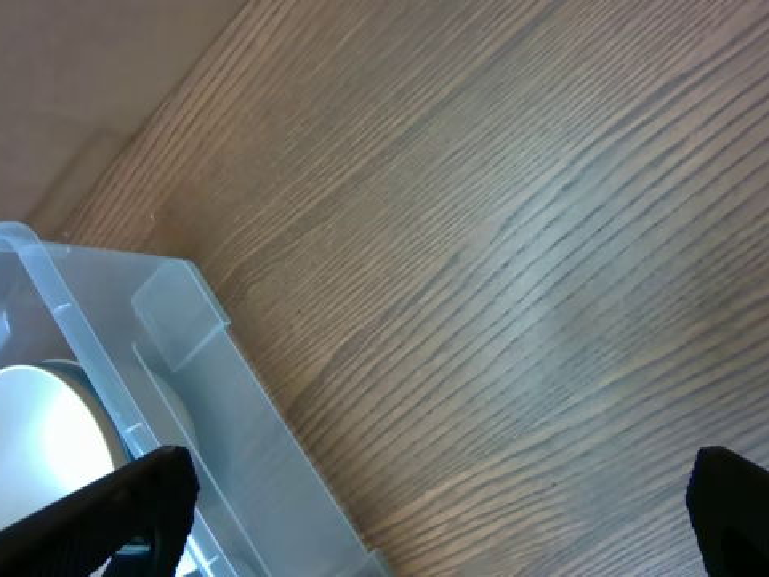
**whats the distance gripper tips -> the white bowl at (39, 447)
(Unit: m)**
0.424

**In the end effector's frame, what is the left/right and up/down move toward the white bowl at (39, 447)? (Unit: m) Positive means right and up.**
-0.298, -0.199

